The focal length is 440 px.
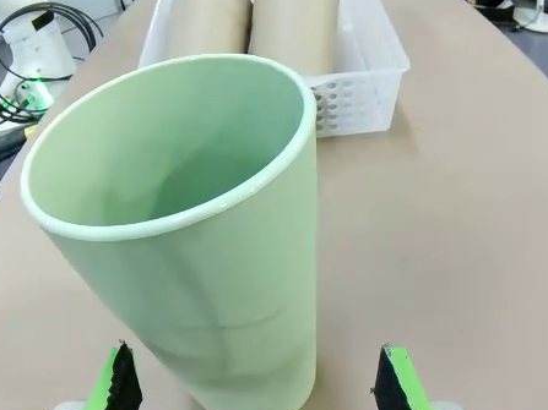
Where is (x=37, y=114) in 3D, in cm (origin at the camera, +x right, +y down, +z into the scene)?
(-45.9, -18.2, 77.1)

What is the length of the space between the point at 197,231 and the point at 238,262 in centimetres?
1.7

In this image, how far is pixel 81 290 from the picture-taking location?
0.948 ft

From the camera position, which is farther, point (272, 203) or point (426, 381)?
point (426, 381)

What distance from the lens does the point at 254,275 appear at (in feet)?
0.372

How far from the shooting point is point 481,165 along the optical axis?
0.324m

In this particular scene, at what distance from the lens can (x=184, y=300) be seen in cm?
10.9

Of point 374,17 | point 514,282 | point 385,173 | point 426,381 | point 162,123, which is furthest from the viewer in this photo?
point 374,17

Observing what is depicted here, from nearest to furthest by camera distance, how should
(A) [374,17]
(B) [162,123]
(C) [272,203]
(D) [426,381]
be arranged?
(C) [272,203] < (B) [162,123] < (D) [426,381] < (A) [374,17]

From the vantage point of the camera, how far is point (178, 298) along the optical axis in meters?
0.108

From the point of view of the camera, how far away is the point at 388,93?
328mm

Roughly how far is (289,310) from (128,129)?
83 millimetres

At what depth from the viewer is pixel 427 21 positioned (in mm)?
542

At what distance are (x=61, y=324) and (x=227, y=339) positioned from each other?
0.644 ft

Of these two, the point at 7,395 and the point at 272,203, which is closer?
the point at 272,203

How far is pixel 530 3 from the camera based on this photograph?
2.722 meters

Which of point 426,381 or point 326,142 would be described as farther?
point 326,142

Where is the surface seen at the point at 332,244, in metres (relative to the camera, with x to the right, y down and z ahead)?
(0.039, 0.026, 0.289)

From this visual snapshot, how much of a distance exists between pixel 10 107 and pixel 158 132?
2.673 ft

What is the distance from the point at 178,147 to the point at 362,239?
0.543ft

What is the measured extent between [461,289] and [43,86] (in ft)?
2.725

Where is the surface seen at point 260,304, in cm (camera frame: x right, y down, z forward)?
(-0.4, 2.8, 12.3)

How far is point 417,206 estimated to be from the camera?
11.91 inches
